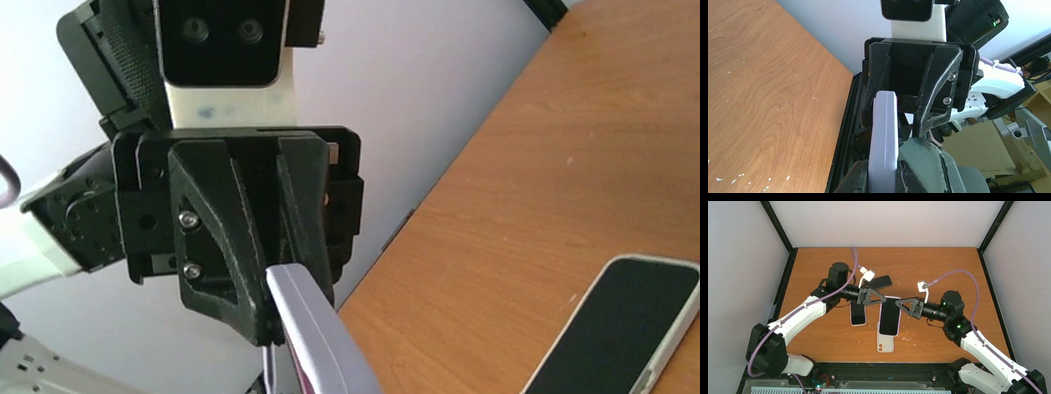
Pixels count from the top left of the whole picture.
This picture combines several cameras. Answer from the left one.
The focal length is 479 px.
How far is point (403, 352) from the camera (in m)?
0.545
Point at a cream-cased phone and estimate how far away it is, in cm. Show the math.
Location: (609, 348)
Opposite edges: (573, 314), (661, 372)
Size in the image = sqrt((661 - 573)^2 + (372 - 314)^2) = 105 px
True size: about 7.6 cm
Depth = focal length * true size / size in the image = 479 * 7.6 / 105 = 34.7 cm
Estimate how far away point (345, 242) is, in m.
0.215
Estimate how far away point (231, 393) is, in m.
0.816
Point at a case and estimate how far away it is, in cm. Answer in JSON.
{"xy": [341, 379], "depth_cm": 8.2}
